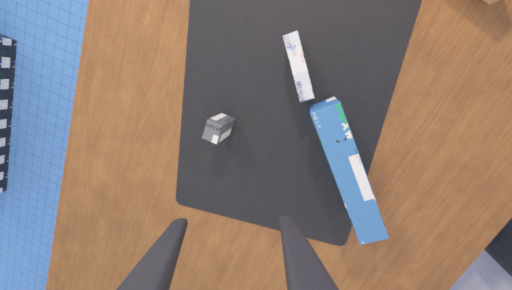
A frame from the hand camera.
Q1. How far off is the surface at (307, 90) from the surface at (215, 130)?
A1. about 0.123 metres

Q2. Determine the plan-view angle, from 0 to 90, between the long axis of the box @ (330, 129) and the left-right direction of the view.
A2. about 67 degrees

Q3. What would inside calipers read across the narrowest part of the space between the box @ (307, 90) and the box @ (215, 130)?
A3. about 0.100 metres

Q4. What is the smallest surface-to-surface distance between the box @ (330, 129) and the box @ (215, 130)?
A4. about 0.109 metres

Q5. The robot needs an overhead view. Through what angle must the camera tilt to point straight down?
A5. about 19 degrees

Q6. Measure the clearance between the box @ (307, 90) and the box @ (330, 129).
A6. about 0.012 metres

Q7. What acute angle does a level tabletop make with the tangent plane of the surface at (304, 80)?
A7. about 0 degrees

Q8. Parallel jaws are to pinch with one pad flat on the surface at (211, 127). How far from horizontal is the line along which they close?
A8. about 90 degrees

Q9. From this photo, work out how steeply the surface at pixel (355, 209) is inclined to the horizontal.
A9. about 0 degrees

